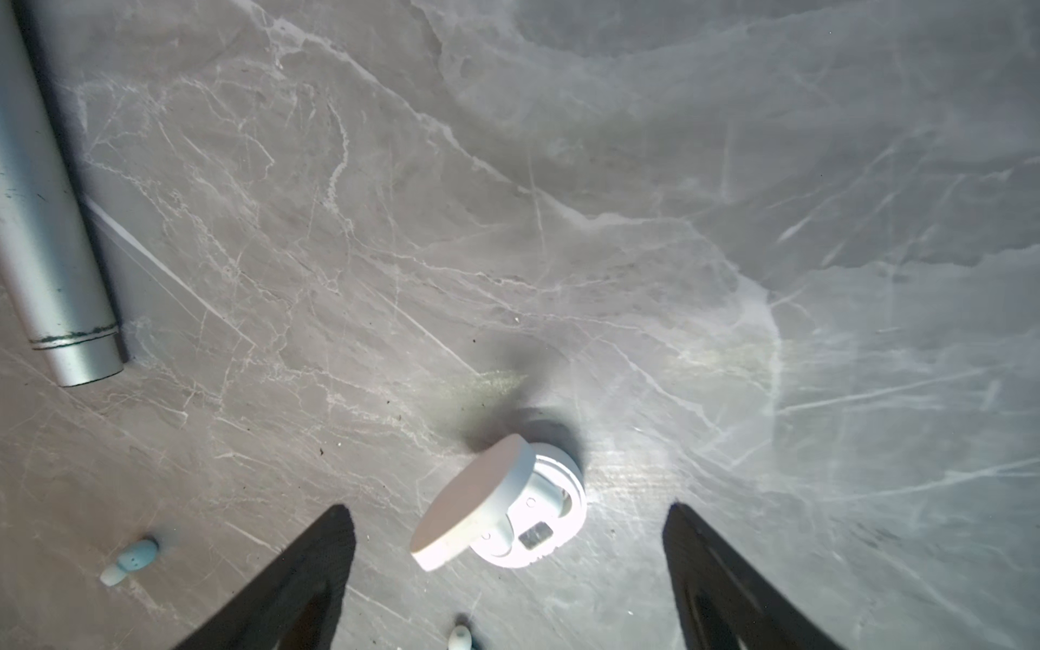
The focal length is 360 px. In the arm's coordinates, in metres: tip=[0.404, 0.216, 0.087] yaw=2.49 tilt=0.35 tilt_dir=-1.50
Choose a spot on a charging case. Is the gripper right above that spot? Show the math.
Charging case: at (473, 507)
Spot straight below the gripper: (526, 450)
Gap right in the image ≈ -0.016 m
Gap up in the image ≈ -0.015 m
Image right, in the arm's axes = (cos(yaw), sin(yaw)) = (cos(2.49), sin(2.49)) = (-0.795, 0.606)
Image up, in the arm's axes = (-sin(yaw), cos(yaw)) = (-0.606, -0.795)
Move = gap right * image right + gap up * image up = -0.016 * (-0.795, 0.606) + (-0.015) * (-0.606, -0.795) = (0.022, 0.002) m
New position = tip + move = (0.404, 0.216) + (0.022, 0.002) = (0.426, 0.218) m
Distance to move = sqrt(0.022^2 + 0.002^2) = 0.022 m
Lined up (within 0.02 m)? 0.022 >= 0.02, so no
